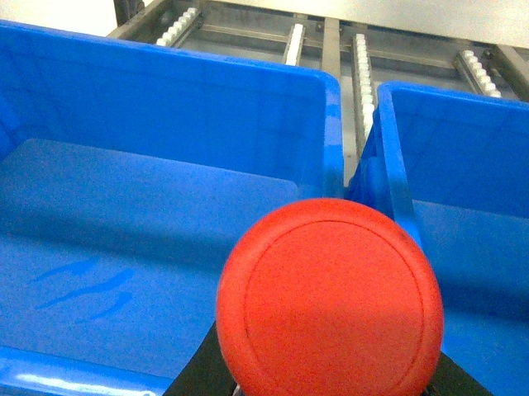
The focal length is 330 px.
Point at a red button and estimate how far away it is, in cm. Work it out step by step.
Pixel: (330, 299)
Edge pixels: (217, 297), (440, 297)
Size in the image = 440 - 217 = 223 px
True size ≈ 4.4 cm
Depth = focal length * true size / size in the image = 330 * 4.4 / 223 = 6.5 cm
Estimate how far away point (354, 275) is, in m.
0.065
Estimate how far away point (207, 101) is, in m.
0.374
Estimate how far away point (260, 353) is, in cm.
6.1
